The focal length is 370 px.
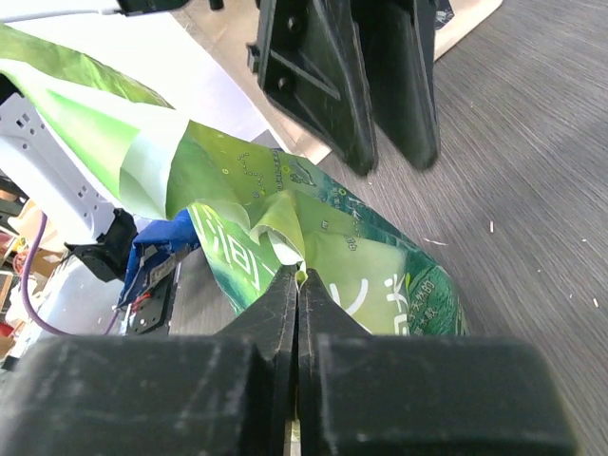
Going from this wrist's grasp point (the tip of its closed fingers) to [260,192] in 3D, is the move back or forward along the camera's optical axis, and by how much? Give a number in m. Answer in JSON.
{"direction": "forward", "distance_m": 0.023}

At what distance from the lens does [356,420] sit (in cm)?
3.0

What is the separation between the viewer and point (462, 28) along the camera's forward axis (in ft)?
1.59

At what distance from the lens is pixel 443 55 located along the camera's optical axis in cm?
49.5

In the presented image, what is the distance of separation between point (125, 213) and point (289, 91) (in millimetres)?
433

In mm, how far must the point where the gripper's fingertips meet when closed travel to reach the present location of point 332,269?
15

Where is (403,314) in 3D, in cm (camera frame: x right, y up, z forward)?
(4.2, -3.8, 16.1)

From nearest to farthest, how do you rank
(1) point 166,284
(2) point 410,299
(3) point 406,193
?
(2) point 410,299
(3) point 406,193
(1) point 166,284

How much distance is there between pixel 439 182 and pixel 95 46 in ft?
2.08

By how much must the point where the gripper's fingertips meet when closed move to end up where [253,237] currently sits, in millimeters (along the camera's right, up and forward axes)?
(-20, 13, 15)

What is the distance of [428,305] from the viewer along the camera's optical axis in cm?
17.7

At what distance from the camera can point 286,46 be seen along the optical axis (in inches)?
7.23

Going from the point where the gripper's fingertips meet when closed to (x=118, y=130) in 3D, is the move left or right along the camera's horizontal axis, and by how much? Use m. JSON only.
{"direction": "left", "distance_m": 0.066}

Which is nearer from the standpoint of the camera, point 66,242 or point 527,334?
point 527,334

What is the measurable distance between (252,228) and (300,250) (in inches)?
1.08

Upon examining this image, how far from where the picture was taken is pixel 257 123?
0.78 m

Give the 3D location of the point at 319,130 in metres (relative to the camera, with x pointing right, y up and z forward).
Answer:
(0.007, 0.048, 0.183)

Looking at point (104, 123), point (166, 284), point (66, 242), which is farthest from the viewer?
point (166, 284)

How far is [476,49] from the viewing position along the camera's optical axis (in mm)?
460

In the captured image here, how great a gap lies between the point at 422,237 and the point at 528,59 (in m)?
0.24

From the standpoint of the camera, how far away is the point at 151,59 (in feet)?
2.21

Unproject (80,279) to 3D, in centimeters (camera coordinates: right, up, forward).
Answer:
(-52.4, -12.1, 85.8)

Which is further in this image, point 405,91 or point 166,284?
point 166,284

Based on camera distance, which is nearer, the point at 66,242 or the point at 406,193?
the point at 406,193

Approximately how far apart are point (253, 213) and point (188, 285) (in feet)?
1.41

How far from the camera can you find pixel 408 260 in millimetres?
179

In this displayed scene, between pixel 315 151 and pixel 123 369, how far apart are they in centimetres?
50.8
